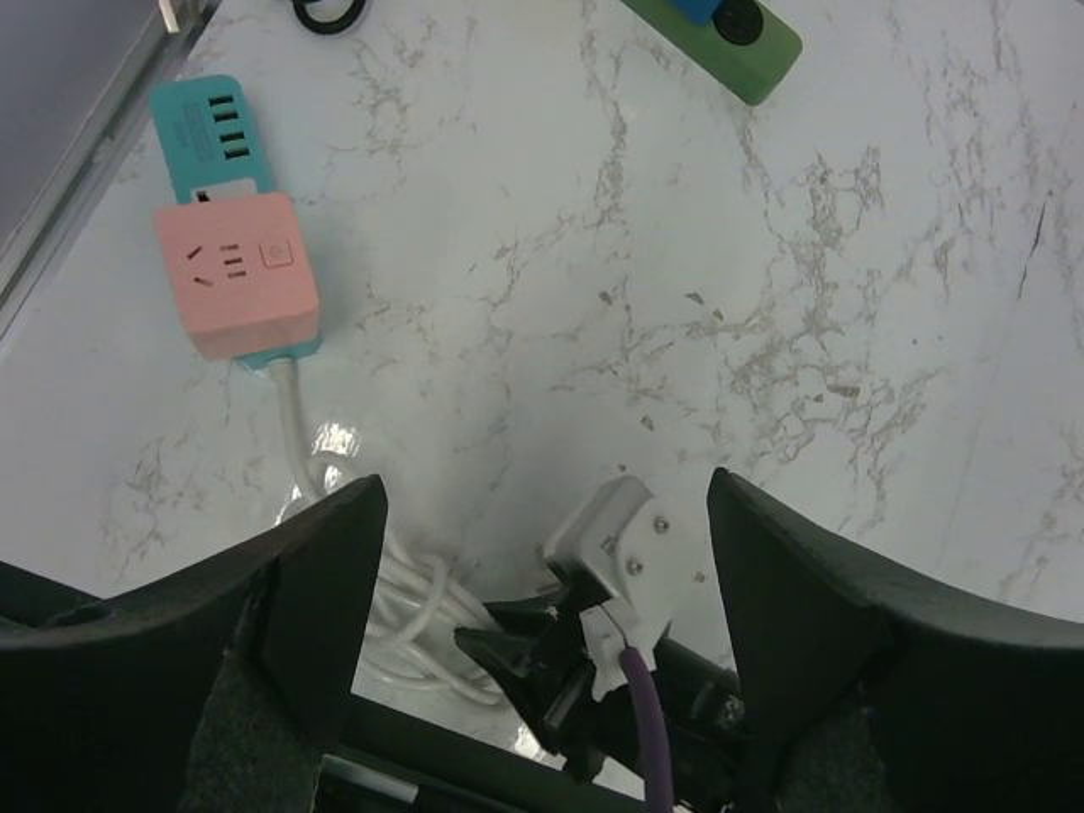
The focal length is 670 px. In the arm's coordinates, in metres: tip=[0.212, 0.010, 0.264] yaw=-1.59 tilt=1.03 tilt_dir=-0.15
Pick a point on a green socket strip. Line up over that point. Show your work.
Green socket strip: pixel (747, 46)
Where the gripper would land: (456, 496)
Gap right in the image ≈ 0.185 m
Gap up in the image ≈ 0.299 m
Image right, in the arm's axes = (cos(yaw), sin(yaw)) = (cos(-1.59), sin(-1.59)) = (-0.019, -1.000)
Image up, in the arm's axes = (-sin(yaw), cos(yaw)) = (1.000, -0.019)
Move = gap right × image right + gap up × image up = 0.185 × (-0.019, -1.000) + 0.299 × (1.000, -0.019) = (0.295, -0.191) m
Target = tip + move = (0.212, 0.010) + (0.295, -0.191) = (0.507, -0.181) m
Length of the move = √(0.295² + (-0.191)²) = 0.351 m
Lined up before the move (within 0.02 m)? 0.351 ≥ 0.02, so no
